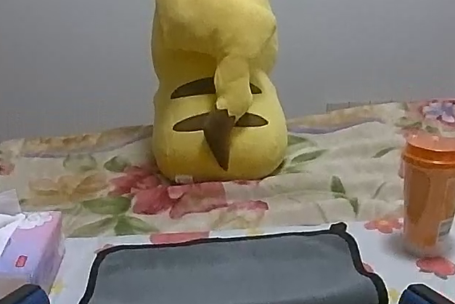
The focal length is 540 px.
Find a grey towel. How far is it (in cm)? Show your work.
Location: (196, 289)
Opposite edges: (81, 301), (367, 271)
Apparent size = sqrt((367 - 81)^2 + (301 - 271)^2) = 288 px
Actual size ≈ 30.5 cm
Depth = focal length * actual size / apparent size = 540 * 30.5 / 288 = 57.2 cm
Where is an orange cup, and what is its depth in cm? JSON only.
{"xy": [434, 161], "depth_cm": 57.6}
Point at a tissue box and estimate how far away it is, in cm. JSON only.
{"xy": [31, 260], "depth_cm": 52.5}
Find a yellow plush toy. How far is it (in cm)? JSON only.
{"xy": [220, 125], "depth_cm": 85.6}
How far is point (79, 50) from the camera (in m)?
1.833
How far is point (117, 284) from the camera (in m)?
0.564
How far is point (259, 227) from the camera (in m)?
0.757
